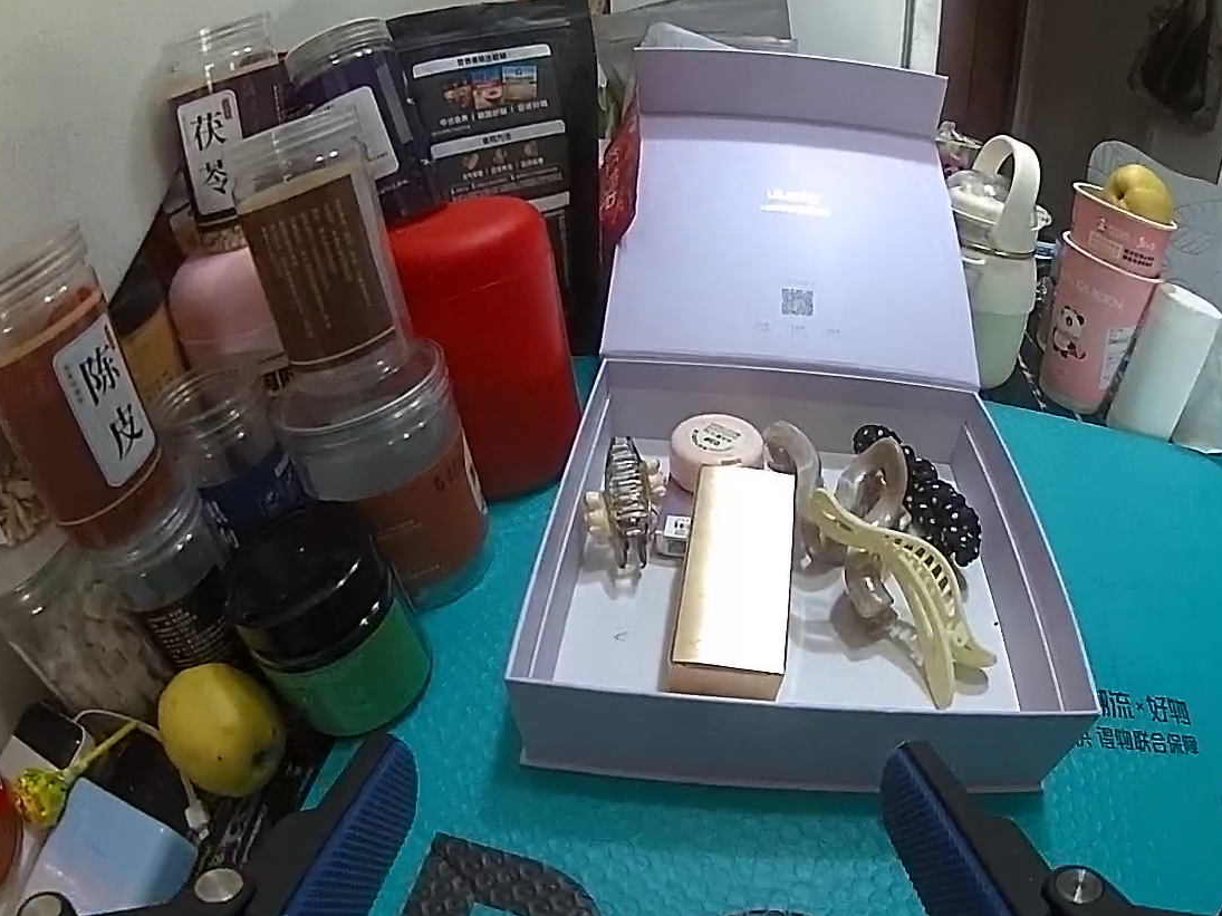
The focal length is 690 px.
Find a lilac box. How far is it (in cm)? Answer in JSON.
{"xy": [790, 258], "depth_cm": 38.3}
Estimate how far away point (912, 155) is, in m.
0.40
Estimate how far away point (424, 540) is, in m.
0.30
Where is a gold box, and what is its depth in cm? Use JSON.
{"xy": [729, 646], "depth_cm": 25.7}
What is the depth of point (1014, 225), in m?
0.37
